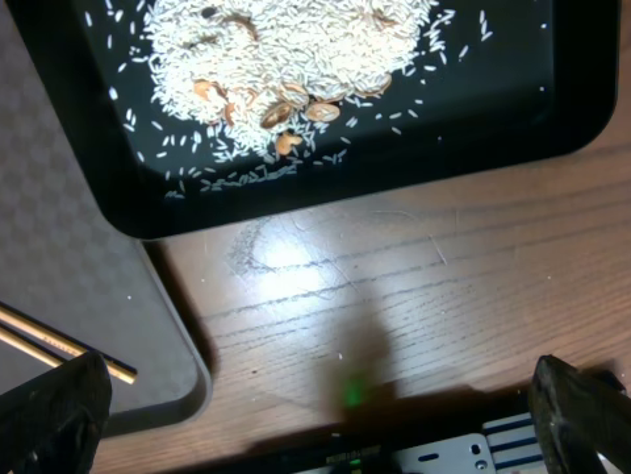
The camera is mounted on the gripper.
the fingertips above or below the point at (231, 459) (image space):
above
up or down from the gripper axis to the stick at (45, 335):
down
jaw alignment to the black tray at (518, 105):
right: 12 cm, up: 4 cm
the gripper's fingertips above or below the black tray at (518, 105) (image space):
below
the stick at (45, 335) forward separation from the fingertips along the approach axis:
19 cm
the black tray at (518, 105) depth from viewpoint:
24 cm
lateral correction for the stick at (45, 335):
left
